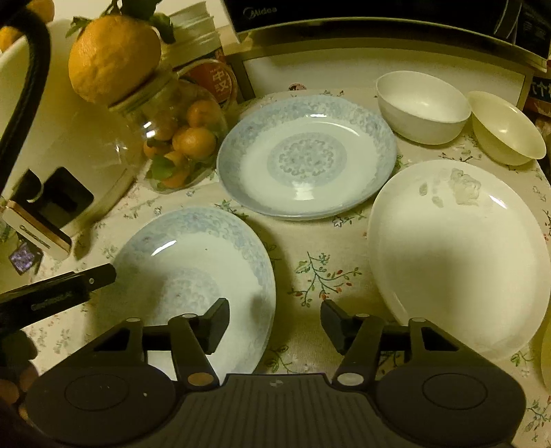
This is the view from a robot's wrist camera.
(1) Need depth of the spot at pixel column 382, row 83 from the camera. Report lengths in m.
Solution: Approximately 0.239m.
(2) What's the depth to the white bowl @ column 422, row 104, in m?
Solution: Approximately 0.252m.
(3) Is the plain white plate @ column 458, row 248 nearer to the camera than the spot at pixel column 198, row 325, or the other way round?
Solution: The spot at pixel column 198, row 325.
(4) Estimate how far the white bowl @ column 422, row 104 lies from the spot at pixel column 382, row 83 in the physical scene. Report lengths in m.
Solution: Approximately 0.063m.
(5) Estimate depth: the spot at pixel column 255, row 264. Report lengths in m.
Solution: Approximately 0.204m.
